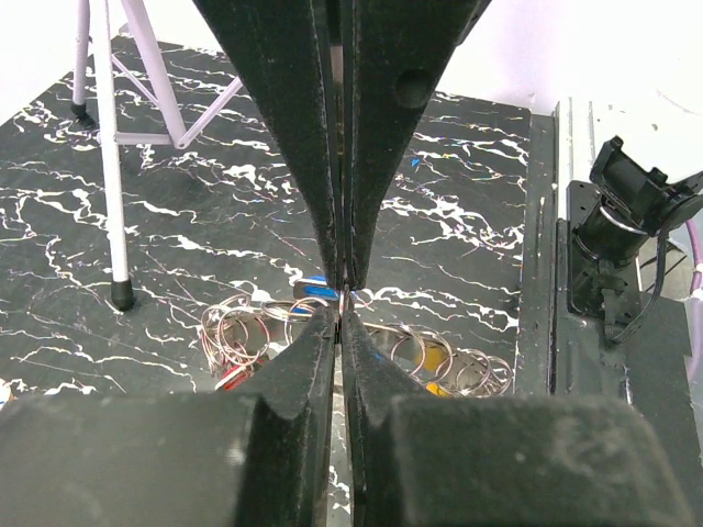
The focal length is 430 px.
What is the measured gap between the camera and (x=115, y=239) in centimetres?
39.5

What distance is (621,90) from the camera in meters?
0.626

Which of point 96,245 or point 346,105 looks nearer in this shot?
point 346,105

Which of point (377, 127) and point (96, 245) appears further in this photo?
point (96, 245)

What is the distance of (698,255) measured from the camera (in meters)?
0.476

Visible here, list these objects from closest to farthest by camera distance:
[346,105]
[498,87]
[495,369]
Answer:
[346,105], [495,369], [498,87]

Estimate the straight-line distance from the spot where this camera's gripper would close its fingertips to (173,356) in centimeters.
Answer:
29.7

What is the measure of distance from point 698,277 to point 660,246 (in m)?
0.105

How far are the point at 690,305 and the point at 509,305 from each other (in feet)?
0.632

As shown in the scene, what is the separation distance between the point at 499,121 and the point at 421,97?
59.9 cm

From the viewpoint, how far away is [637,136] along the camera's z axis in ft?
1.246

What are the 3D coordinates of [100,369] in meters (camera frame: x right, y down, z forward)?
(-0.219, 0.092, 0.385)

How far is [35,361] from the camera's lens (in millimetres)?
387

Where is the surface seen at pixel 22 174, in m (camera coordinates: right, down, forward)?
(-0.400, -0.116, 0.529)

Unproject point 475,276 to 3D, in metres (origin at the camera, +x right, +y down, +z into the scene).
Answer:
(0.140, 0.010, 0.457)

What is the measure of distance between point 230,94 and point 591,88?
518 millimetres

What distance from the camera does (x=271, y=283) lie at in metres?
0.444

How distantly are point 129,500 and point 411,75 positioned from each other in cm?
7.9

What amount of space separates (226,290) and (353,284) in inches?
12.60

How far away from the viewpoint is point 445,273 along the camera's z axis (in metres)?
0.457

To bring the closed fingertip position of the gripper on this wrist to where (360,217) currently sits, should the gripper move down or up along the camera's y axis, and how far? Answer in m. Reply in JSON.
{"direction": "up", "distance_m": 0.031}

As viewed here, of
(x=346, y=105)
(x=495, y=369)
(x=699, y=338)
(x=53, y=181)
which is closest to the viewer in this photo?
(x=346, y=105)

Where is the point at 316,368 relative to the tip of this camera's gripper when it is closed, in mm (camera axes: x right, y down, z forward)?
(-4, 3, -58)

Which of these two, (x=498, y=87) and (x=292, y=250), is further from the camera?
(x=498, y=87)

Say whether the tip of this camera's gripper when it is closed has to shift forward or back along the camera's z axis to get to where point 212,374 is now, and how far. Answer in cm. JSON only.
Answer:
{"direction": "forward", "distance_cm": 23.4}

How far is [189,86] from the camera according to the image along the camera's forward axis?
650 millimetres

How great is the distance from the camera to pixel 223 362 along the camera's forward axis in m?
0.384
